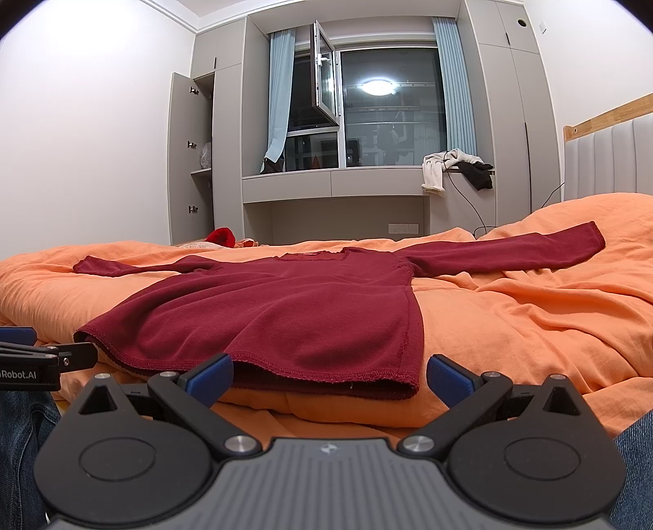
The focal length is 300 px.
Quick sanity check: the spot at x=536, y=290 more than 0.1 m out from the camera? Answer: yes
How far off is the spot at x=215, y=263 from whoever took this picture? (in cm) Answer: 59
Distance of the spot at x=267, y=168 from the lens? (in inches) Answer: 88
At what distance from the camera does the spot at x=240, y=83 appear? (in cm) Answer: 194
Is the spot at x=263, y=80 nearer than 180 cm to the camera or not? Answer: no
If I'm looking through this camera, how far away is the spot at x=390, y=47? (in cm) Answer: 220
